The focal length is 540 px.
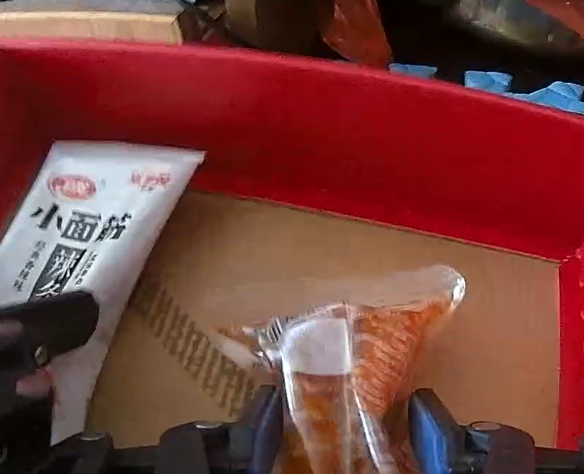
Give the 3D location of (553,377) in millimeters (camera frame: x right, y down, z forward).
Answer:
(96, 51, 178)

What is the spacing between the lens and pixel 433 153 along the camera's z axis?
0.191m

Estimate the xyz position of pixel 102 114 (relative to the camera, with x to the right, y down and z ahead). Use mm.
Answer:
(-84, -54, 222)

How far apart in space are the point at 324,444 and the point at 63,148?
172mm

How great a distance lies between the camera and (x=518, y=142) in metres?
0.175

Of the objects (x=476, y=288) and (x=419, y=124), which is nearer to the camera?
(x=419, y=124)

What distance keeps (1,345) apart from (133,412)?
3.09 inches

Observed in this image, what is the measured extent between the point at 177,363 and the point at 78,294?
0.161 feet

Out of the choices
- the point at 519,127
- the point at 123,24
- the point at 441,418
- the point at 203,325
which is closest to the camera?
the point at 441,418

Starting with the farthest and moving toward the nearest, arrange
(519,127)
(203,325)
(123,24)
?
1. (123,24)
2. (203,325)
3. (519,127)

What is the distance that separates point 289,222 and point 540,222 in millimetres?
102

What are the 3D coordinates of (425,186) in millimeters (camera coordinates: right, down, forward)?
(51, -20, 204)

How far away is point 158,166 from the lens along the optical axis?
209mm

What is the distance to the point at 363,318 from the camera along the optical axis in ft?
0.451

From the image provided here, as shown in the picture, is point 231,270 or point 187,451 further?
point 231,270

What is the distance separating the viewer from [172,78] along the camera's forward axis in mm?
198

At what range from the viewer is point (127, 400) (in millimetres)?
177

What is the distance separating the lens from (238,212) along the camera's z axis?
0.225 metres

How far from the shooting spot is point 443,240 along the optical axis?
0.215m

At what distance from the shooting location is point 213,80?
0.193 metres

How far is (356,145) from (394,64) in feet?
0.479

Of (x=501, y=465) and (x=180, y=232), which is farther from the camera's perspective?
(x=180, y=232)

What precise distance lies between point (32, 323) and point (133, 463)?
0.063 metres
